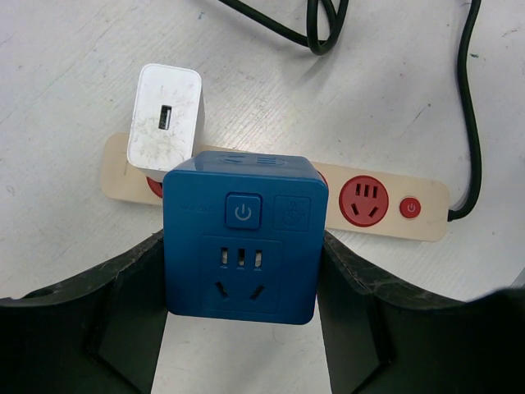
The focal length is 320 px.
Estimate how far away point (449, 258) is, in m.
0.27
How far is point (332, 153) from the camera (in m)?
0.26
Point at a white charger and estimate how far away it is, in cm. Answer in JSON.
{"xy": [166, 131], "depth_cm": 15.9}
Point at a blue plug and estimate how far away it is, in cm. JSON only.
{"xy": [244, 213], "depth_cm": 11.3}
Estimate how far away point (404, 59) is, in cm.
26.9
